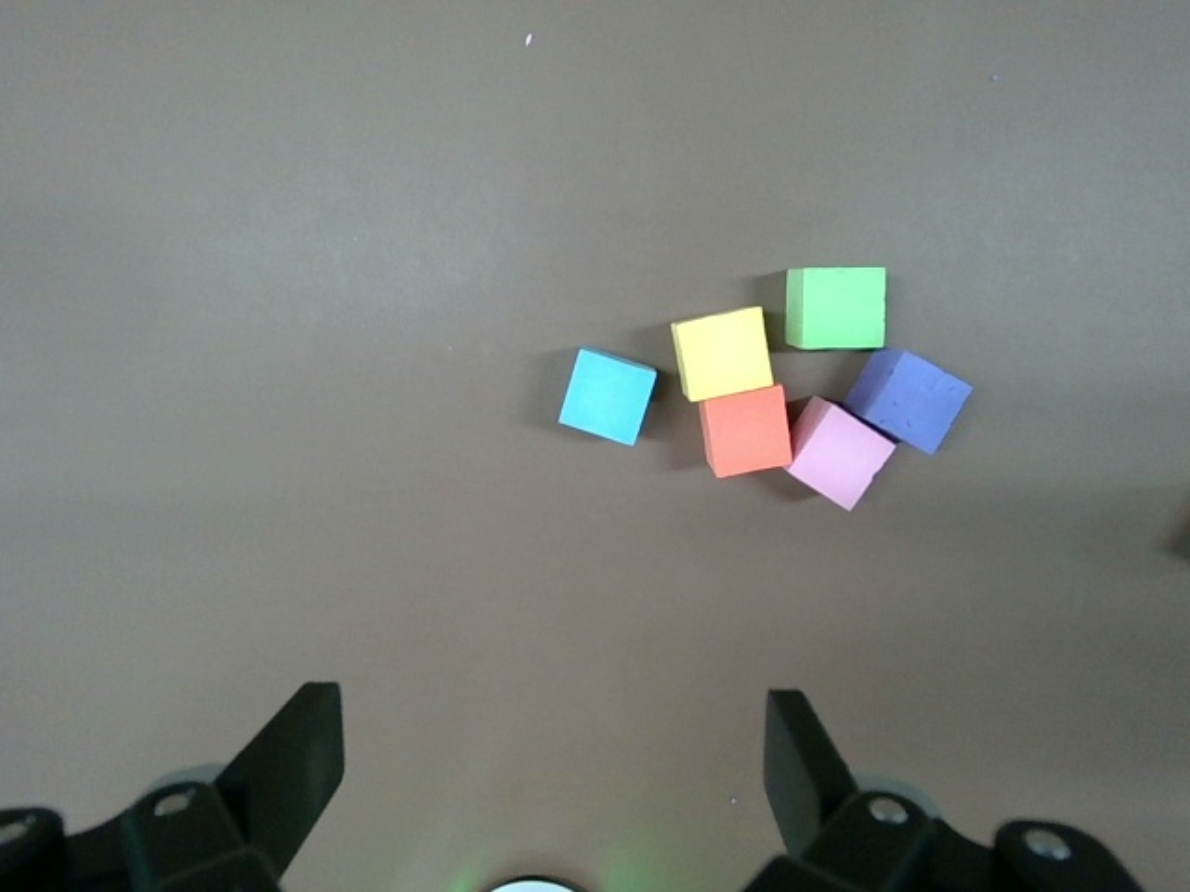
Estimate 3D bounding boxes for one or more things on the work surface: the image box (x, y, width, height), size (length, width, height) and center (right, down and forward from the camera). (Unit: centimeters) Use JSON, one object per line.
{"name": "green cube", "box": [787, 268, 98, 81], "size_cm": [6.6, 5.7, 5.8], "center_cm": [18.0, -10.7, 56.0]}
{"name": "light blue cube", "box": [844, 349, 128, 106], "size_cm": [7.2, 6.1, 5.9], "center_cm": [24.1, -4.0, 57.0]}

